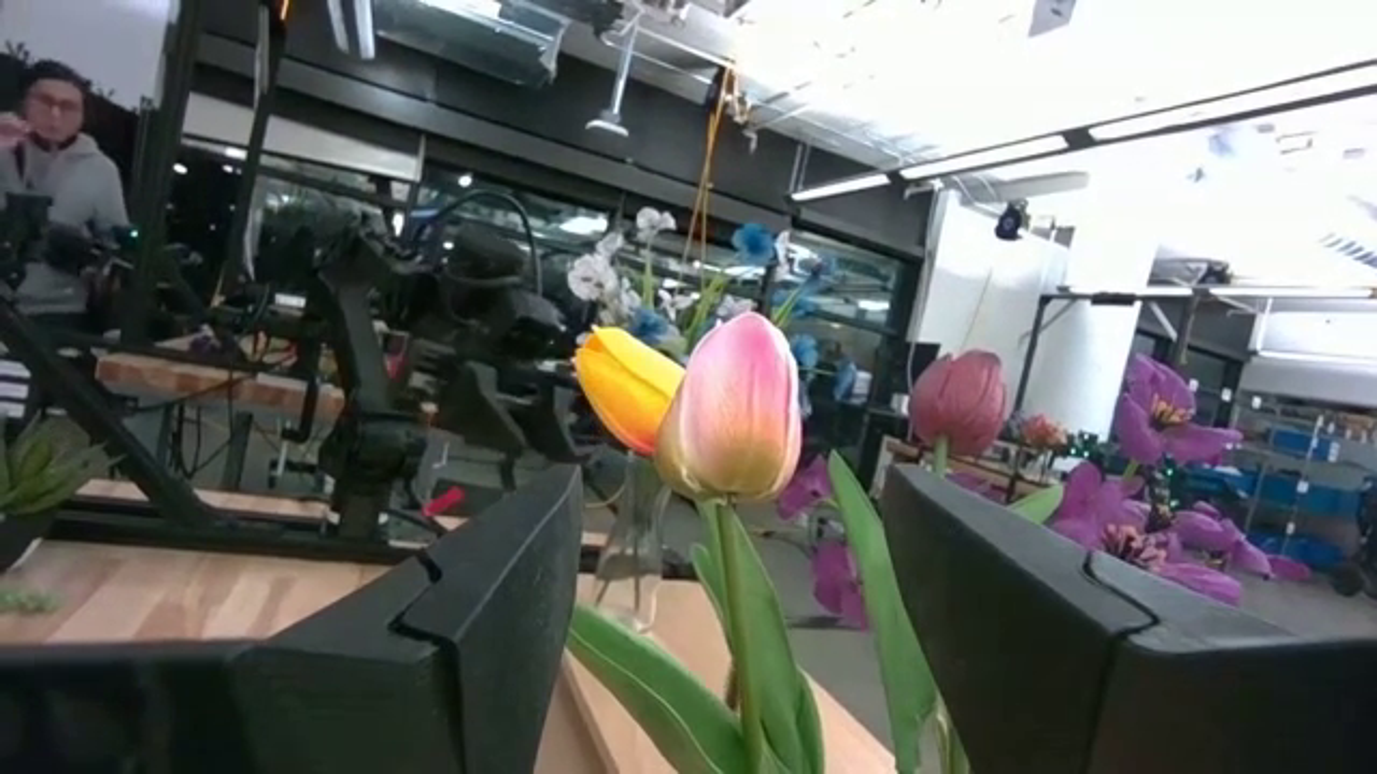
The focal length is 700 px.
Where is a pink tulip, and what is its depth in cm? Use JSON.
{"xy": [728, 441], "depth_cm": 16.6}
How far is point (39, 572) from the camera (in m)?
0.547
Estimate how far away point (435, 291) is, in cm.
63.3
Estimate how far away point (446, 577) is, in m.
0.069
